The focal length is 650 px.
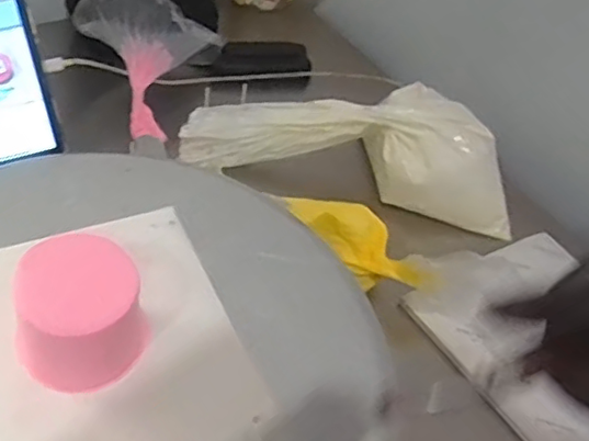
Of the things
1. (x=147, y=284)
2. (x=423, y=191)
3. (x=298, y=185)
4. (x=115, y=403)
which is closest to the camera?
(x=115, y=403)

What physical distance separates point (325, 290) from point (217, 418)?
10.1 cm

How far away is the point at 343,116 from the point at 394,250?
12.7 cm

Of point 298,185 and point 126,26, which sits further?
point 298,185

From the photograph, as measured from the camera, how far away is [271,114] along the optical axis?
59.5cm

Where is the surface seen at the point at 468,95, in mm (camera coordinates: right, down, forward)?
(179, -134, 753)

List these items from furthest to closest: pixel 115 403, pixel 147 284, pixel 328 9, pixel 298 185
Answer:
pixel 328 9
pixel 298 185
pixel 147 284
pixel 115 403

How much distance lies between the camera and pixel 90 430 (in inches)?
10.84

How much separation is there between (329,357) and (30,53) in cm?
39.1

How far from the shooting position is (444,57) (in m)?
0.735

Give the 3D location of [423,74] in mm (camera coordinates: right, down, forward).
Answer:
(141, -168, 790)

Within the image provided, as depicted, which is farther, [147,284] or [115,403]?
[147,284]

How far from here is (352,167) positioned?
0.670 meters

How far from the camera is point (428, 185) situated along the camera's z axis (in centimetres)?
58.5

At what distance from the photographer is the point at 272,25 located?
812 mm

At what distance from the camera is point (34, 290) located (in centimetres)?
26.7

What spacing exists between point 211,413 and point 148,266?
0.088 meters

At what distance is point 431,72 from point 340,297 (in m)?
0.476

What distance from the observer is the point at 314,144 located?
0.593 meters

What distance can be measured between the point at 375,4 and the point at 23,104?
1.373ft

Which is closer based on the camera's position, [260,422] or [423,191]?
[260,422]

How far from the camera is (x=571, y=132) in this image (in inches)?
25.97

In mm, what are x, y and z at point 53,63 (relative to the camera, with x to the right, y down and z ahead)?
(-220, -145, 565)
